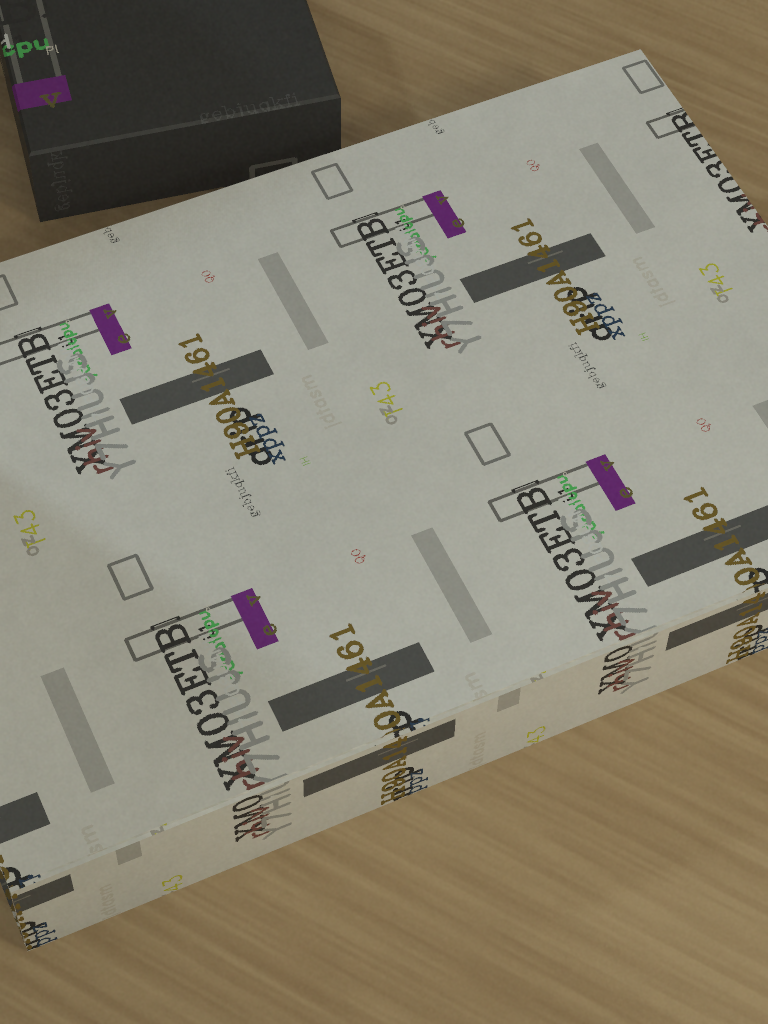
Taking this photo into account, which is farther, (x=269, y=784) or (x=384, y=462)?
(x=384, y=462)

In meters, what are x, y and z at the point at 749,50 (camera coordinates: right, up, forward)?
(0.105, 0.133, 0.667)

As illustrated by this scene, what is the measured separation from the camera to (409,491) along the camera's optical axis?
0.542 meters

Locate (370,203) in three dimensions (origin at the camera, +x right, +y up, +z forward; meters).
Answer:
(-0.003, 0.079, 0.591)

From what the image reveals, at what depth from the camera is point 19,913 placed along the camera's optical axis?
1.623 feet

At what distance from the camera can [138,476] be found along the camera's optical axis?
54.3 cm

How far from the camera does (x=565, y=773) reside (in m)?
0.537

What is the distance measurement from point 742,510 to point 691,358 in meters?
0.045

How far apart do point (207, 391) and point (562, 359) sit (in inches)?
3.40

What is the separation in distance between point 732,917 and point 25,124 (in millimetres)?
274

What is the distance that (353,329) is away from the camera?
1.864ft

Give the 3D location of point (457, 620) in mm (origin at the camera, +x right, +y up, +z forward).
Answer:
(17, -24, 522)

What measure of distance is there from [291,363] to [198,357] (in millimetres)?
23

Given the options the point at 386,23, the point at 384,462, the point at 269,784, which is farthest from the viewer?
the point at 386,23

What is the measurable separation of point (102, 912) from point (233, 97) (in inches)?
8.88

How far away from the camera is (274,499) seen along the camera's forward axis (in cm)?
54.0

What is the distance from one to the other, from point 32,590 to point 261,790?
7.3 cm

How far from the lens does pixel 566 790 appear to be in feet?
1.754

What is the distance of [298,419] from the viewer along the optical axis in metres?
0.553

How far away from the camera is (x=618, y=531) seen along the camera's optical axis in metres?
0.536

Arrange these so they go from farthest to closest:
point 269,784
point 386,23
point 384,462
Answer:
point 386,23 → point 384,462 → point 269,784

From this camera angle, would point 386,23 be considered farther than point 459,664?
Yes
